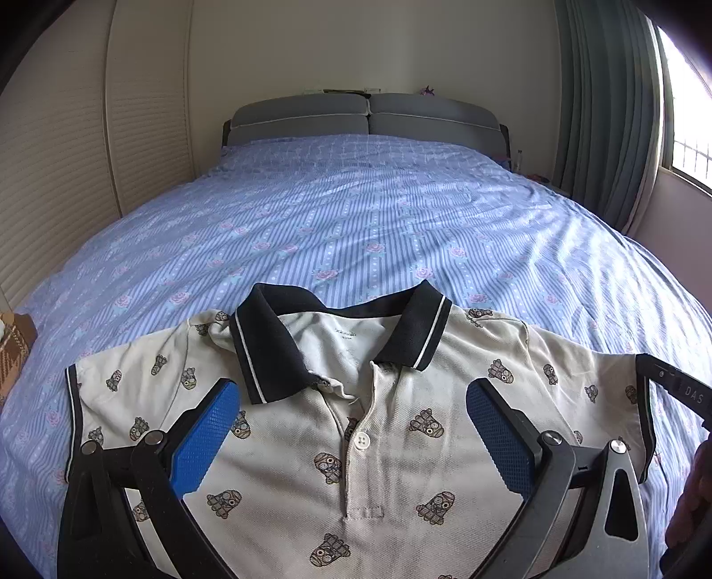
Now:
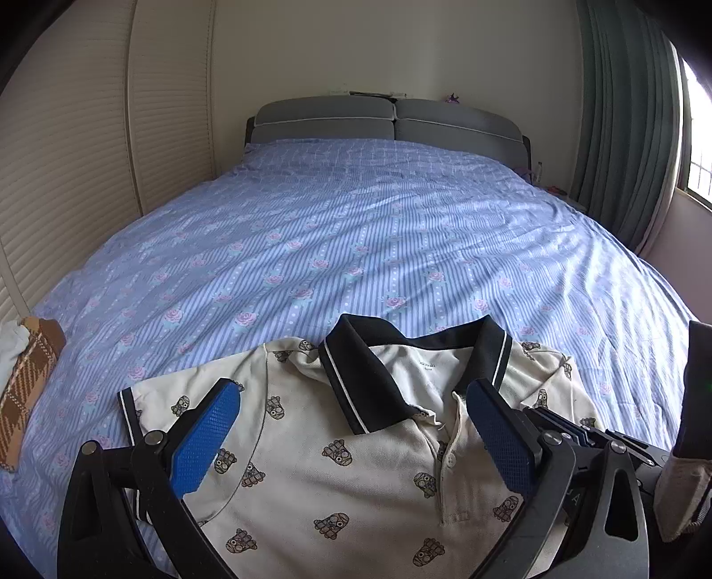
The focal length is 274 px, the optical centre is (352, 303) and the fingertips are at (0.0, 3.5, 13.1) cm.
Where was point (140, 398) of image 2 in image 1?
[82, 373]
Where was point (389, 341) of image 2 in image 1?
[303, 309]
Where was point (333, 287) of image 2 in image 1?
[264, 264]
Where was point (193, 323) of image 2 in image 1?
[137, 307]
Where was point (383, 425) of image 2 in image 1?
[282, 395]
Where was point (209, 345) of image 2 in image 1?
[144, 323]
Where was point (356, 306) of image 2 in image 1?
[283, 279]
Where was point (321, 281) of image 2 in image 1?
[254, 259]
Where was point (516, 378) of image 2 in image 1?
[457, 347]
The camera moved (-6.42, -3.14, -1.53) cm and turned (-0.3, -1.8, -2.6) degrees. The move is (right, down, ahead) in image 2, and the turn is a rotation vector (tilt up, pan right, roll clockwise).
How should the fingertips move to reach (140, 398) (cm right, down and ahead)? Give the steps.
Match in image 1: (82, 373)
Lens distortion: too large to triangulate
Depth ≈ 17.8 cm
Right of the camera ≈ -18.8 cm
Down from the camera ≈ 8.5 cm
From the fingertips = (right, down, depth) − fingertips = (-18.8, 8.5, 17.8) − (0.0, 3.5, 13.1) = (-18.8, 5.0, 4.7) cm
Between the fingers? no
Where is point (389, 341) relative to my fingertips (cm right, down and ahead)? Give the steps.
Match in image 1: (303, 309)
Lens distortion: small
With the camera's turn undone = (303, 309) rotated by (0.3, 1.8, 2.6) degrees = (312, 306)
Parallax in x = 312 − 389 = -77 px
Pixels from centre = 312 − 352 = -40 px
Depth = (focal length × move right − pixels from centre × move ahead) / parallax = (274 × (-6.42) − (-40) × (-1.53)) / (-77) = (-1759.08 − 61.2) / (-77) = -1820.28 / (-77) = 23.6 cm
Right of the camera = (x − centre x) × depth / focal length = (389 − 352) × 23.6 / 274 = 3.2 cm
Down from the camera = (y − centre y) × depth / focal length = (341 − 303) × 23.6 / 274 = 3.3 cm
From the fingertips = (right, down, depth) − fingertips = (3.2, 3.3, 23.6) − (0.0, 3.5, 13.1) = (3.2, -0.2, 10.5) cm
Between the fingers? no
